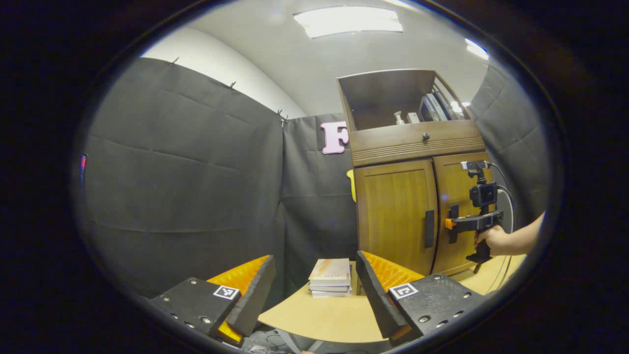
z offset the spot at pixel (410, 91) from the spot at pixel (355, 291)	172 mm
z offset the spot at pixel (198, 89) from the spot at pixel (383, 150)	176 mm
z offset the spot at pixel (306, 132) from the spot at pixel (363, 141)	740 mm
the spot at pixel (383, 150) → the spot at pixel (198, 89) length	1126 mm
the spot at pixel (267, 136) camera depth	1194 mm
